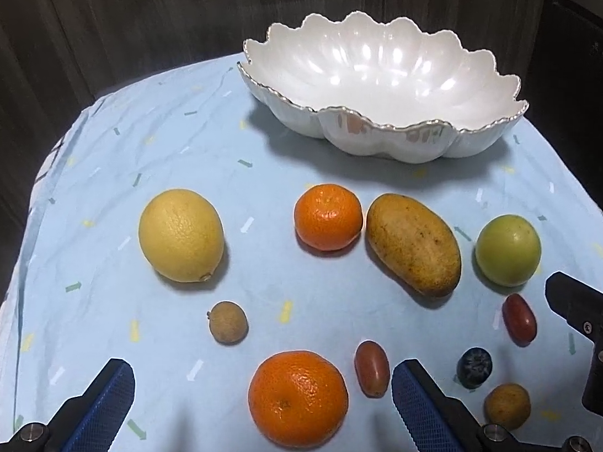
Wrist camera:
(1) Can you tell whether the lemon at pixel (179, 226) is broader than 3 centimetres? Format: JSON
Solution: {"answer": true}
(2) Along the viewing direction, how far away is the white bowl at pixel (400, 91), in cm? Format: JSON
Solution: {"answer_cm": 32.5}
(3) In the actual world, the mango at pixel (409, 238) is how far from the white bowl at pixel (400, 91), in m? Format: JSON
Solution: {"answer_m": 0.241}
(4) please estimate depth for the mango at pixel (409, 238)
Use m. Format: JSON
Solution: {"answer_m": 0.186}
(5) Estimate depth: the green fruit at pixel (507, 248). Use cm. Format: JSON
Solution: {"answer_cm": 16.9}
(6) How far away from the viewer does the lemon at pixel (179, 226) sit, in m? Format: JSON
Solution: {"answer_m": 0.189}
